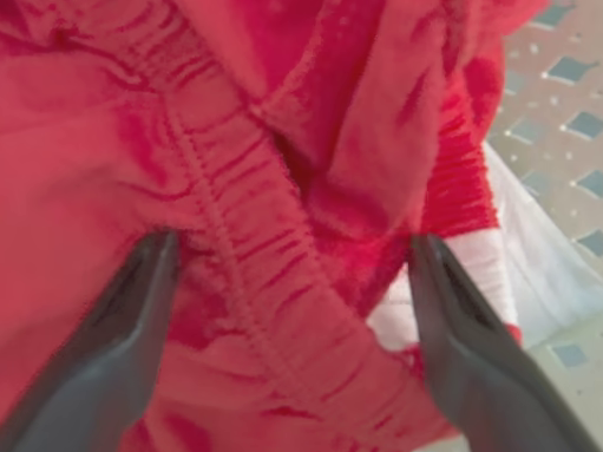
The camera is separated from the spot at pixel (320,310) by 9.4 centimeters.
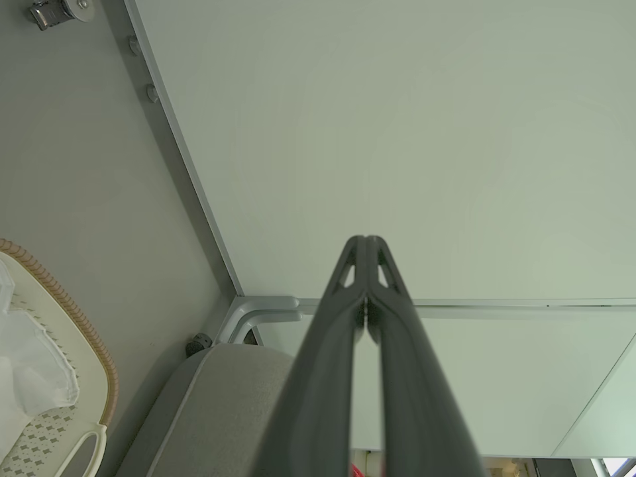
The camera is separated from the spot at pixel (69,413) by 43.7 centimeters.
